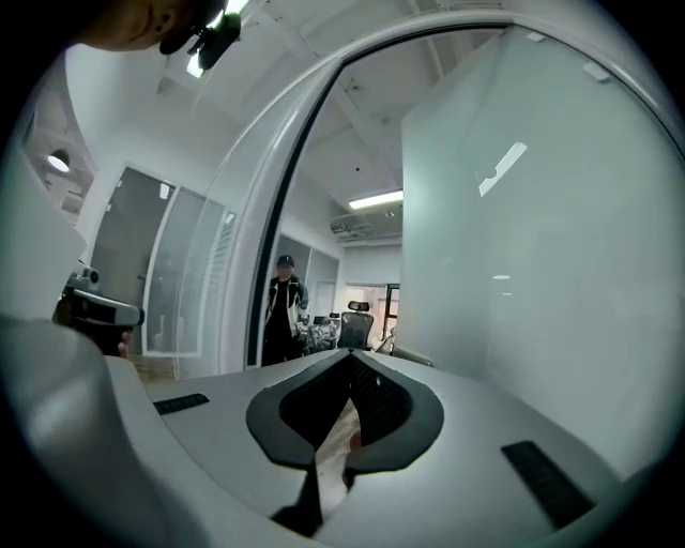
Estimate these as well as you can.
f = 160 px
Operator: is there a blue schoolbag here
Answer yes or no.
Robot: No
